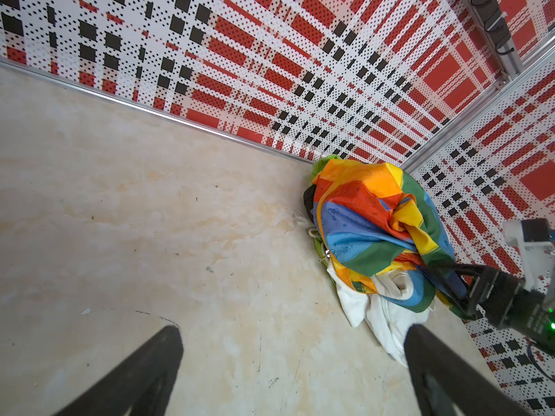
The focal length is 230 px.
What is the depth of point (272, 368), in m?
0.293
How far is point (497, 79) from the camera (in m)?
0.648
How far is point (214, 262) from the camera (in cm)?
33.0
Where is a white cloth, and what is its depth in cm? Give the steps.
Pixel: (389, 318)
Edge pixels: (364, 319), (402, 270)
Apparent size = √((402 − 364)² + (319 − 270)²) = 62 px
Physical size ≈ 11.0 cm
Depth = focal length × physical size / apparent size = 230 × 11.0 / 62 = 40.8 cm
